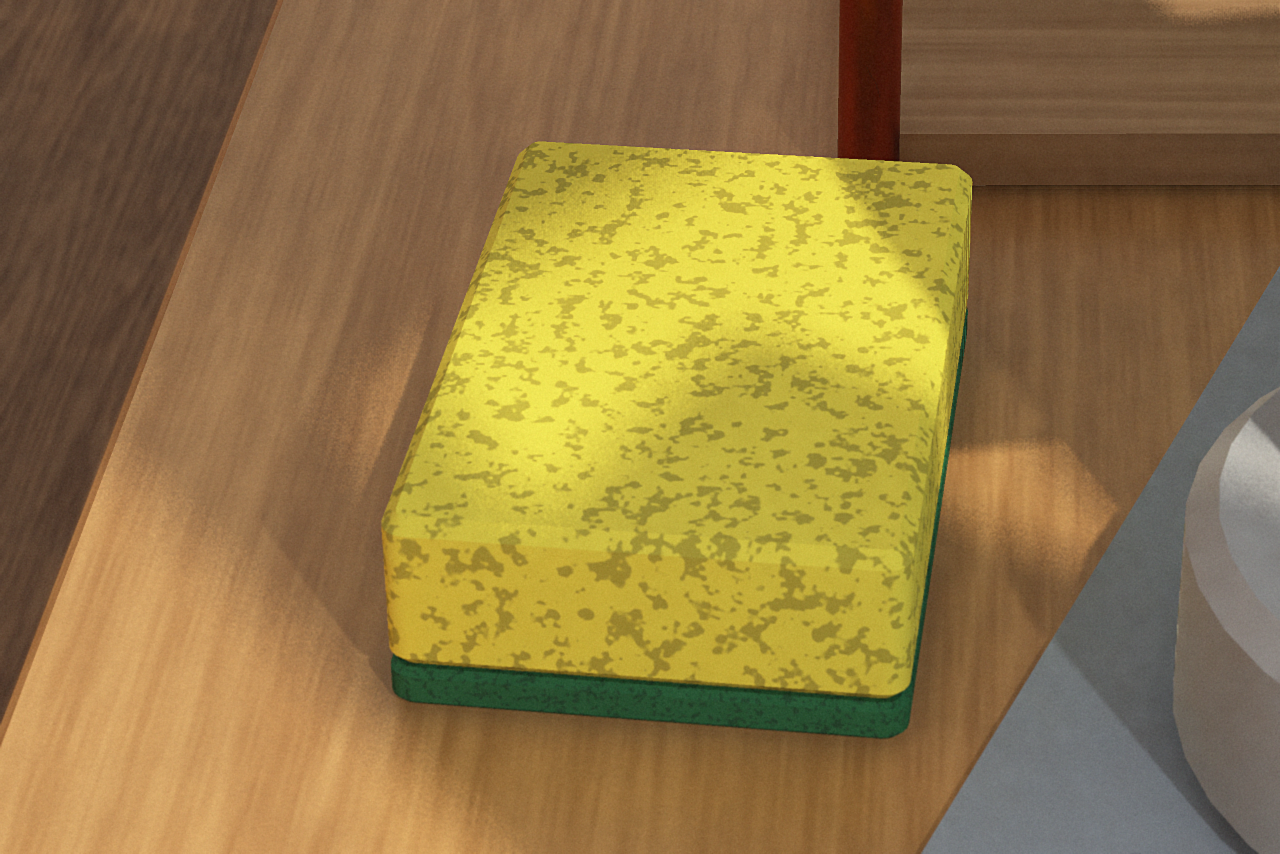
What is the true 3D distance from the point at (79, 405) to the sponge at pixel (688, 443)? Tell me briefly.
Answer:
Around 1441 millimeters, point to point.
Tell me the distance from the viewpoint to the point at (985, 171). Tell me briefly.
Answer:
Approximately 616 millimeters.
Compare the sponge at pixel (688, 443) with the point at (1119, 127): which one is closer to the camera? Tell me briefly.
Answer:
The sponge at pixel (688, 443) is nearer.
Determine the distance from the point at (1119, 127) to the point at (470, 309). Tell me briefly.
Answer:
Somewhere around 137 millimeters.
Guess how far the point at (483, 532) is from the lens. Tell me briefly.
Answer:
Roughly 484 millimeters from the viewpoint.
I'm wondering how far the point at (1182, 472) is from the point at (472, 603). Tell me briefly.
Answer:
Straight line: 117 millimeters.
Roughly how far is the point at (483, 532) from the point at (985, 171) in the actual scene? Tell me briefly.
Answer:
Roughly 163 millimeters.
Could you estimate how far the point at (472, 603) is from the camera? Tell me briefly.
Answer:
489 millimeters.
